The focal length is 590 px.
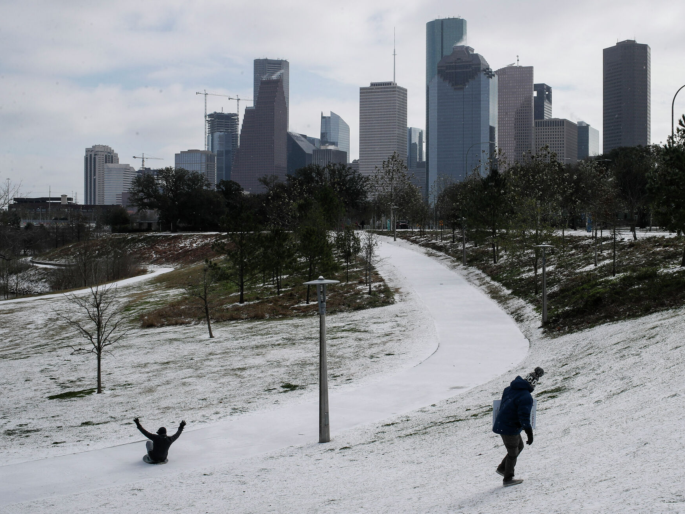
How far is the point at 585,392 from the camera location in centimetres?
1392

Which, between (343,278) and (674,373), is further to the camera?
(343,278)

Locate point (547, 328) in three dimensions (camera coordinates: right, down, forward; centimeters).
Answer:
(888, 311, 2552)

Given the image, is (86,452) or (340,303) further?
(340,303)

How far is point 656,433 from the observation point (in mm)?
9299

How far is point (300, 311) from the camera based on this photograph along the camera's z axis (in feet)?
124

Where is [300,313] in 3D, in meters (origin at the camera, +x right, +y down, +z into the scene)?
(-2.60, 3.55, 36.97)

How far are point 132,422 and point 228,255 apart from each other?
84.3 ft

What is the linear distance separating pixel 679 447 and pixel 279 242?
117ft

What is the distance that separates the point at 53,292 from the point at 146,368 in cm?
4016

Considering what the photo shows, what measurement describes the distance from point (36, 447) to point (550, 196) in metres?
51.2

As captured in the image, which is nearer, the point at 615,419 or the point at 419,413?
the point at 615,419

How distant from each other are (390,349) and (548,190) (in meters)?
37.6

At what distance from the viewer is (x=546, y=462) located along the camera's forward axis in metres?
9.47

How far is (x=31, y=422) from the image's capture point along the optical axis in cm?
1747

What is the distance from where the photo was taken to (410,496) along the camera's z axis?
9.22 meters

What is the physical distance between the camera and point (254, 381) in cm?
2085

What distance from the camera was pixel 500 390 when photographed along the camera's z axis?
1650 centimetres

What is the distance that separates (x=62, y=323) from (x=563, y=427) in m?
37.2

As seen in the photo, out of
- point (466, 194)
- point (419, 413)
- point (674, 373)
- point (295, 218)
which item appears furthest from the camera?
point (295, 218)

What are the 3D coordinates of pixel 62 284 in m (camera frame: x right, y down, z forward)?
(-31.69, 3.08, 67.09)

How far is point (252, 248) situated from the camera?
4126 cm

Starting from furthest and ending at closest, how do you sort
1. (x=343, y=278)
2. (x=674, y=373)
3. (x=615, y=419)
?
(x=343, y=278) → (x=674, y=373) → (x=615, y=419)
